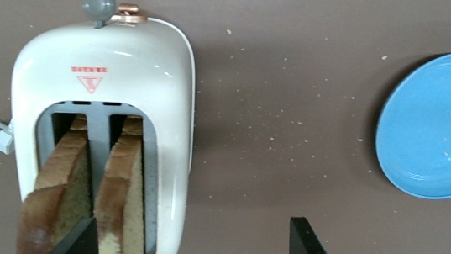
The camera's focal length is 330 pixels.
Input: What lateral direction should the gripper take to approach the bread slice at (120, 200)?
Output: left
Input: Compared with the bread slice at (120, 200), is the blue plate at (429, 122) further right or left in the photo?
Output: right
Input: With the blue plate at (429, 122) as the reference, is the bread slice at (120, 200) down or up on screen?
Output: down
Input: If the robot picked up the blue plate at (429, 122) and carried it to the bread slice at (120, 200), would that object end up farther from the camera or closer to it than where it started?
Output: closer
